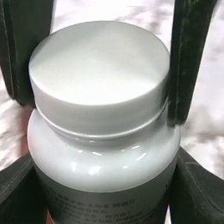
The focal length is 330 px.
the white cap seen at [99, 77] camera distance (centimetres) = 8.3
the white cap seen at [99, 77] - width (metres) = 0.035
